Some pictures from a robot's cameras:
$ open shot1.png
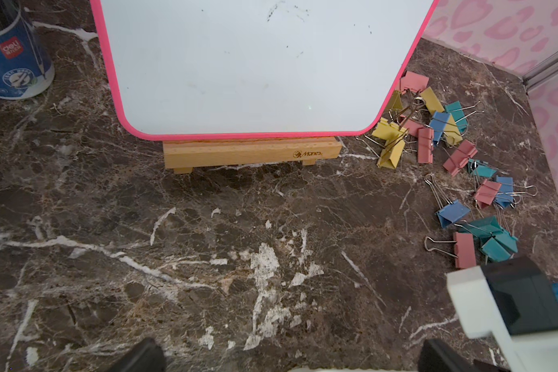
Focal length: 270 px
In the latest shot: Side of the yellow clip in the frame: right.
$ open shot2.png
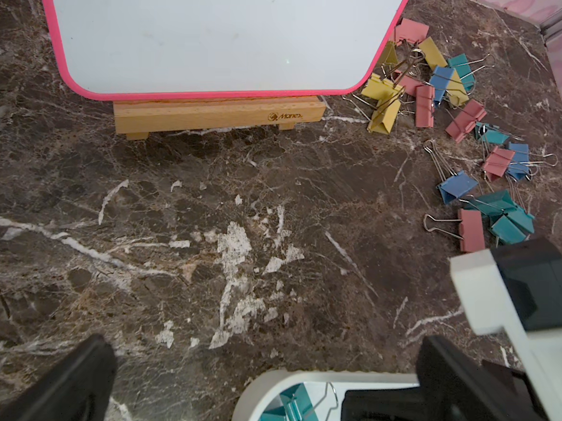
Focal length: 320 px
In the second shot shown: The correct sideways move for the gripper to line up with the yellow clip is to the right.
